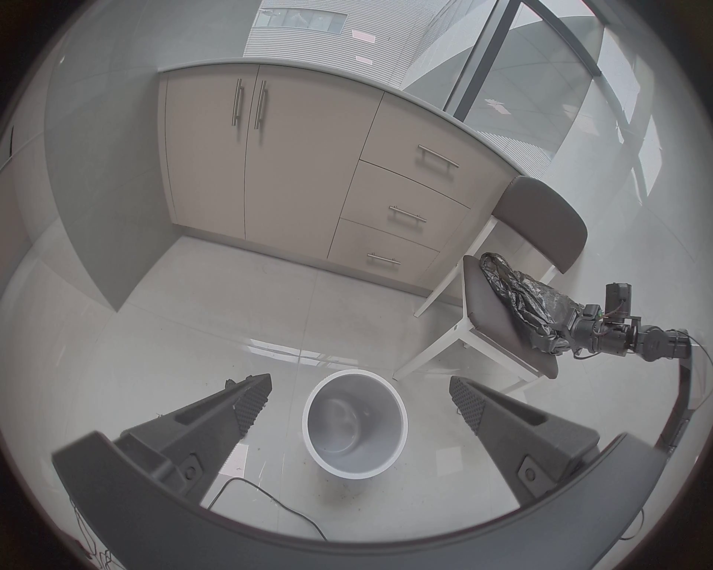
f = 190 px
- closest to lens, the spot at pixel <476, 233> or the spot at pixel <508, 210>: the spot at pixel <508, 210>
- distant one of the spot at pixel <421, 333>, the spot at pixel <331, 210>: the spot at pixel <421, 333>
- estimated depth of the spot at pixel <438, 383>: 0.732 m
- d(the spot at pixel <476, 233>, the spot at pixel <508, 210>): 0.205 m
